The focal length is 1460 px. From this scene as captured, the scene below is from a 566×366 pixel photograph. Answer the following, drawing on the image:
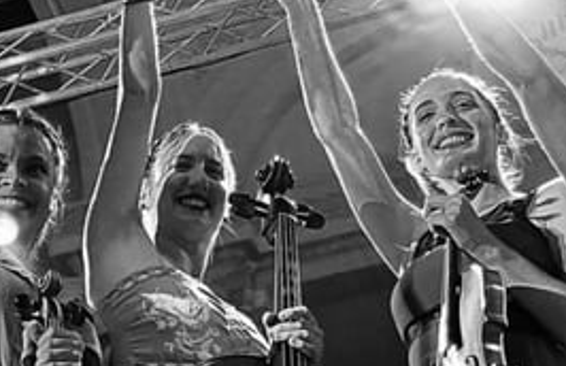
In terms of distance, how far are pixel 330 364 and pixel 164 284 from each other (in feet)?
10.3

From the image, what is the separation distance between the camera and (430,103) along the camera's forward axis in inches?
101

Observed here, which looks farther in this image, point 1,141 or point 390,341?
point 390,341

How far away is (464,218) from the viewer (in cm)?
225

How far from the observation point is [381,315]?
19.0 ft

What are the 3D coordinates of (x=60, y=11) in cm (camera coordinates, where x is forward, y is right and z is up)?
(614, -92, 71)

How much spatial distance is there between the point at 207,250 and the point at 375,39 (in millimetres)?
3633

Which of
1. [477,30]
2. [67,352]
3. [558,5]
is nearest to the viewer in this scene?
[67,352]

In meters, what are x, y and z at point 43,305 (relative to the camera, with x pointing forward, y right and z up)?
(2.29, -0.37, -0.19)

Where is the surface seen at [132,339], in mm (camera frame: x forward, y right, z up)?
(2501, -257, -268)

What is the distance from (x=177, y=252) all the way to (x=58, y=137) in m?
0.32

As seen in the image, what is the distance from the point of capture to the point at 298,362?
90.4 inches

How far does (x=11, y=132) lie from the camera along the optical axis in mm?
2620

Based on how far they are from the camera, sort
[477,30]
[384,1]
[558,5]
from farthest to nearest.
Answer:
[558,5] > [384,1] > [477,30]

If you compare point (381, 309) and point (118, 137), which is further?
point (381, 309)

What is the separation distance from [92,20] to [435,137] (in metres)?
2.93

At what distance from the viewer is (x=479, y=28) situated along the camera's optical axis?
8.50ft

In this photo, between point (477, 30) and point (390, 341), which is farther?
point (390, 341)

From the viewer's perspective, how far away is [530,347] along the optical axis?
2.16m

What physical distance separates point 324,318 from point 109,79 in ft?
4.68

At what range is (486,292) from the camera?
2.02 metres

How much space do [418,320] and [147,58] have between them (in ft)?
2.96

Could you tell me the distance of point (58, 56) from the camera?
514 cm
